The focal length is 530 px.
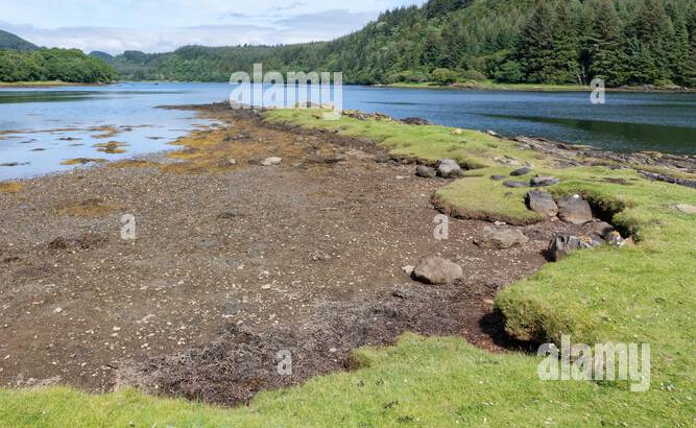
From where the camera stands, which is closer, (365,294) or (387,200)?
(365,294)

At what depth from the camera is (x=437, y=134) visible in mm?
43808

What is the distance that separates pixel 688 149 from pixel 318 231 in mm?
41612

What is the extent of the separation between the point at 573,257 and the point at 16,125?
6877 cm

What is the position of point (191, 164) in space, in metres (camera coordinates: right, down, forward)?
(-11.51, -3.66, 37.04)

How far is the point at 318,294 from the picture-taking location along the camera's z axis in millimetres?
14625

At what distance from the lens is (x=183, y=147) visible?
4688cm

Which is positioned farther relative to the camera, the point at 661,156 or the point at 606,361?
the point at 661,156

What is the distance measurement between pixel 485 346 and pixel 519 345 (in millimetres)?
653

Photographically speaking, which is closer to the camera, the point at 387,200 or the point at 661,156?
the point at 387,200

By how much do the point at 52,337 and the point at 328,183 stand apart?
1942 cm

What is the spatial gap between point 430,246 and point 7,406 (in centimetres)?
1384

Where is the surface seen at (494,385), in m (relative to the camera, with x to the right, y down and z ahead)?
(2.19, 2.60, 9.07)

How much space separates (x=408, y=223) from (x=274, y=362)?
11.4m

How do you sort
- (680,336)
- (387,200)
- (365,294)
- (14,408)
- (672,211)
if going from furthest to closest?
(387,200) → (672,211) → (365,294) → (680,336) → (14,408)

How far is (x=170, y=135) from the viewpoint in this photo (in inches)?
2277

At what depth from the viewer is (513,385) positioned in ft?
29.6

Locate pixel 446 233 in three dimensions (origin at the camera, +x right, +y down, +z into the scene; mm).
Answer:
(3407, 569, 20098)

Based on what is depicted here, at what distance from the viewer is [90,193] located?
26122mm

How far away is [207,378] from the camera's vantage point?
10.3 m

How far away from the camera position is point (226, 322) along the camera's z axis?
12804mm

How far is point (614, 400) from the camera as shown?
845 cm

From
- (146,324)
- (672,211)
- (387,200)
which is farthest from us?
(387,200)
